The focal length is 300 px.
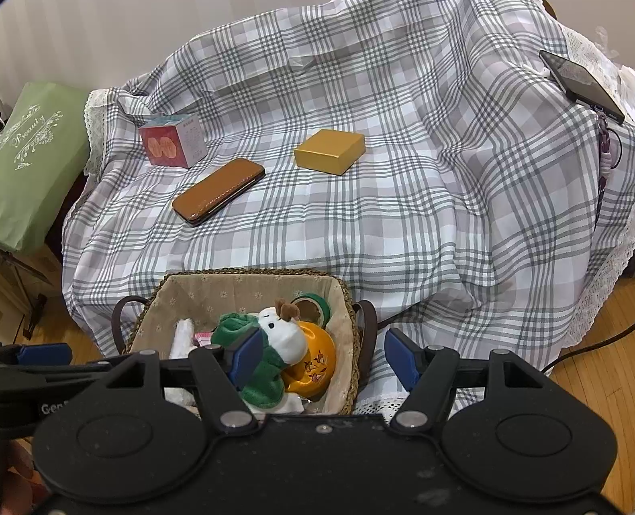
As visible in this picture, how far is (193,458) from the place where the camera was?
4.2 cm

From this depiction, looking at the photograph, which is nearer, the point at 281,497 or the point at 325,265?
the point at 281,497

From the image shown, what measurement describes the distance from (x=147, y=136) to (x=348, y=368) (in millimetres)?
577

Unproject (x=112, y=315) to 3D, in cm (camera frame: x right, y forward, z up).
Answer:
(-21.5, 25.8, -6.0)

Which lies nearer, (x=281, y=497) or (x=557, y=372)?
(x=281, y=497)

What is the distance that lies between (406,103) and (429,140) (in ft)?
0.32

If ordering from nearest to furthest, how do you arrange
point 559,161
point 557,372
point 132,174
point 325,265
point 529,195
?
point 559,161
point 529,195
point 325,265
point 132,174
point 557,372

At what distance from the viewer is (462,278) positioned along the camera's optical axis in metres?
0.31

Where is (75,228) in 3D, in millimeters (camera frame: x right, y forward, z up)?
(-457, 430, 55)

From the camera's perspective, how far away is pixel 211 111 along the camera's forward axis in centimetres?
57.6

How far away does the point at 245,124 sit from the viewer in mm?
594

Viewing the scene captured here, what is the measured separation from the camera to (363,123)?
52.8 centimetres

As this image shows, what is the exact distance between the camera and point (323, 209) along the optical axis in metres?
0.38

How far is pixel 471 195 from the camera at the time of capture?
1.157 feet

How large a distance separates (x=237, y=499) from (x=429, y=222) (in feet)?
1.14

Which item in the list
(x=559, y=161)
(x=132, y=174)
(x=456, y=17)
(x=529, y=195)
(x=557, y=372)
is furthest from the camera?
(x=557, y=372)

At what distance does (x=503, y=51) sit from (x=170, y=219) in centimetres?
53.1

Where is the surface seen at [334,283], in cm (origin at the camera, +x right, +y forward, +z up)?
(1.9, 34.0, -3.0)

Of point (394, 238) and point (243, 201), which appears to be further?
point (243, 201)

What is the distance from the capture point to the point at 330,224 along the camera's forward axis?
357 millimetres

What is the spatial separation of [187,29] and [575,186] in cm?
74.0

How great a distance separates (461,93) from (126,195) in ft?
1.98

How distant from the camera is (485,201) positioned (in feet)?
1.06
